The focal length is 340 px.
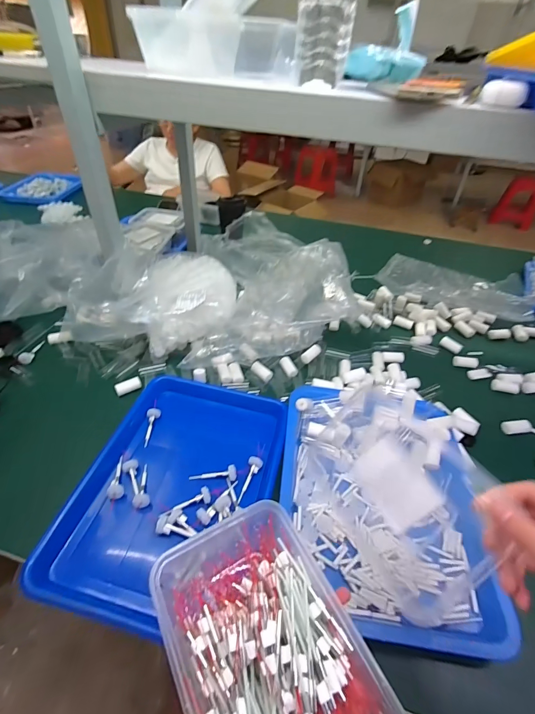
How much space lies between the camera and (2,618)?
71.9cm

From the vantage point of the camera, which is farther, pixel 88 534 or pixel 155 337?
pixel 155 337

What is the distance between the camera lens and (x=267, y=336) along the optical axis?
0.711m

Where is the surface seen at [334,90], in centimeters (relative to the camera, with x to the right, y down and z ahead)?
(9.2, -37.0, 44.9)

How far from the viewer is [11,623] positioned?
725 mm

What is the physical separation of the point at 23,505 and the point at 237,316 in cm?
52.3

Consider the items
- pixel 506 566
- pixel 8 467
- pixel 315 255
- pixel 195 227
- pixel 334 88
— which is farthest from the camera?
pixel 195 227

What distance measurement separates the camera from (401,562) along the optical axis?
428mm

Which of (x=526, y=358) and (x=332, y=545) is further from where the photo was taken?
(x=526, y=358)

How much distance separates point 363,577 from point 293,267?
0.598 metres

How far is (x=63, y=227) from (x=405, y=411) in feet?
2.857

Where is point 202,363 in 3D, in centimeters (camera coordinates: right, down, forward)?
(-12.4, 1.1, 63.9)

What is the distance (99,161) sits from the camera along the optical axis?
51.9 centimetres

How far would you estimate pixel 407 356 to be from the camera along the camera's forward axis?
0.708m

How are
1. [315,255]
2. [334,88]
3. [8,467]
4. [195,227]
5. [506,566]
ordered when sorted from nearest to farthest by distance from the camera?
[506,566] < [334,88] < [8,467] < [315,255] < [195,227]

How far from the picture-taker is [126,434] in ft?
1.689

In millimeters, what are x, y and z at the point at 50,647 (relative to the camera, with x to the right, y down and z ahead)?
(-471, 626, 755)

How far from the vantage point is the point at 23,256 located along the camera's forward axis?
0.684 m

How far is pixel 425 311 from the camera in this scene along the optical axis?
0.813 metres

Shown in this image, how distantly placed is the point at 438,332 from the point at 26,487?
0.900 meters

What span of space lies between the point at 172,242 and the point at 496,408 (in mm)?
892

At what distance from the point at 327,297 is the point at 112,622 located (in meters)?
0.572

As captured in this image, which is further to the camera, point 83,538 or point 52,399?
point 52,399
